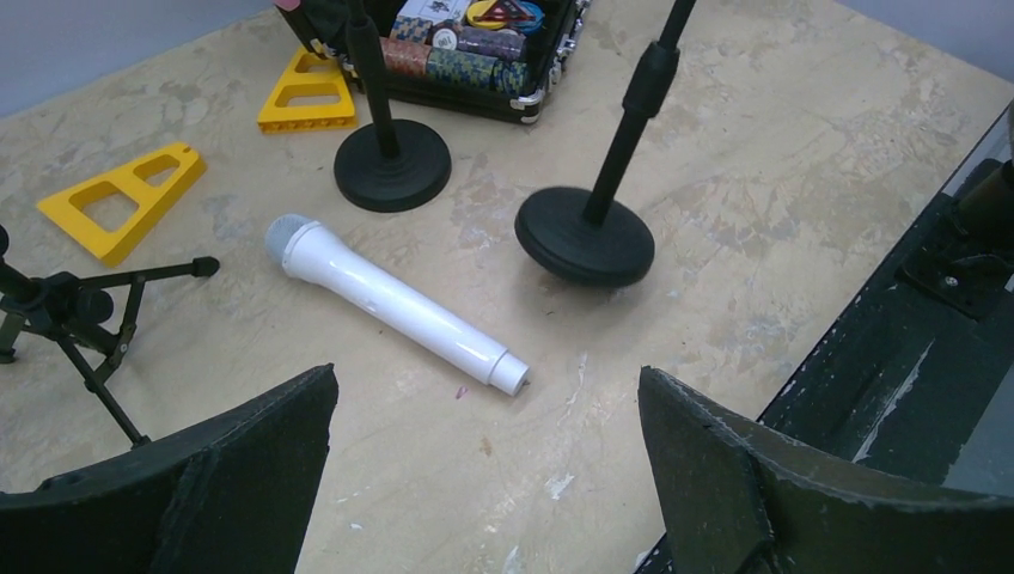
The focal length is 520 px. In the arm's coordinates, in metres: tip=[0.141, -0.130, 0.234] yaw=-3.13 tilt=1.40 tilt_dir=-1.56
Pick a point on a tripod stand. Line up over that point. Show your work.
Tripod stand: at (57, 305)
Spot straight below the gripper: (494, 510)
Gap right in the image ≈ -0.267 m
Gap up in the image ≈ 0.100 m
Image right, in the arm's axes = (cos(yaw), sin(yaw)) = (cos(-3.13), sin(-3.13)) = (-1.000, -0.012)
Image up, in the arm's axes = (-sin(yaw), cos(yaw)) = (0.012, -1.000)
Move = gap right × image right + gap up × image up = -0.267 × (-1.000, -0.012) + 0.100 × (0.012, -1.000) = (0.268, -0.097) m
Goal = tip + move = (0.141, -0.130) + (0.268, -0.097) = (0.409, -0.227) m
Distance to move = √(0.268² + (-0.097)²) = 0.285 m
Lined up before the move (within 0.02 m)? 0.285 ≥ 0.02, so no
